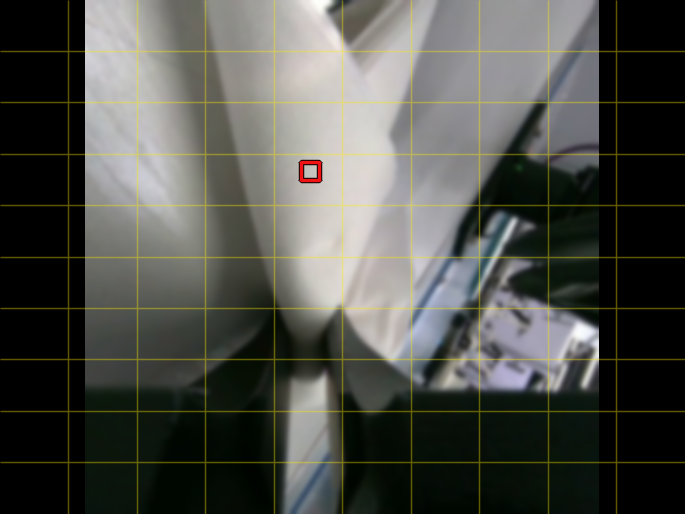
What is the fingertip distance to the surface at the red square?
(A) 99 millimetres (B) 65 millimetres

(B) 65 millimetres

